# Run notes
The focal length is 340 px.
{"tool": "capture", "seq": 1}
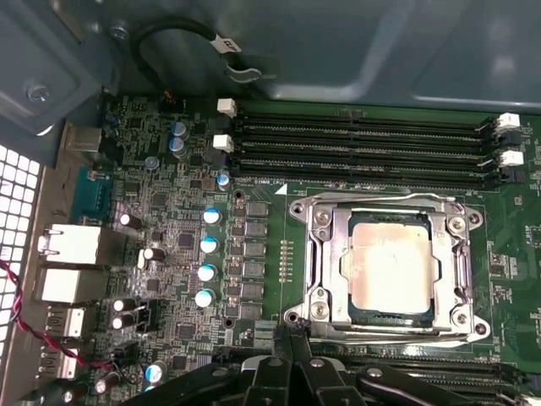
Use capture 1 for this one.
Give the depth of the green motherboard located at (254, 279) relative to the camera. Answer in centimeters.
Close to 17.2cm.
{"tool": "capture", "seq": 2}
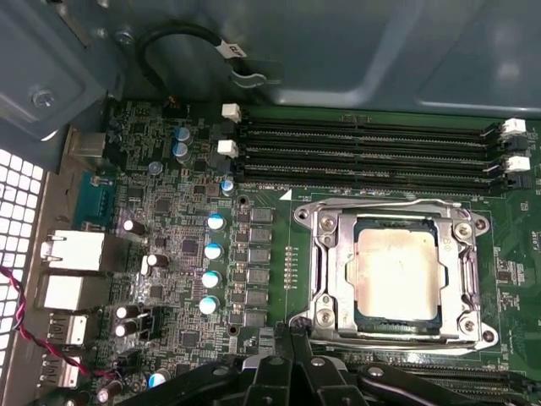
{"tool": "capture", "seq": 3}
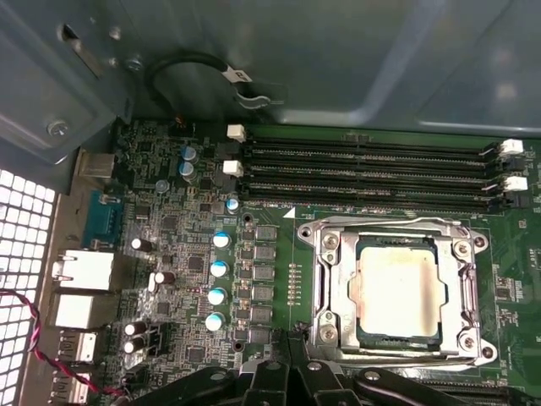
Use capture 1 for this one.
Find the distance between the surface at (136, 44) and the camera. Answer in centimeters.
I'd estimate 14.2cm.
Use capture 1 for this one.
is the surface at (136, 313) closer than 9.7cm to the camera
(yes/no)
no
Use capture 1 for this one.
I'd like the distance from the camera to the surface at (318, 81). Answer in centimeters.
The camera is 18.2cm from the surface at (318, 81).
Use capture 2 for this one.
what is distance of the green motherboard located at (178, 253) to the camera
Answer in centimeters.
Depth: 17.6cm.
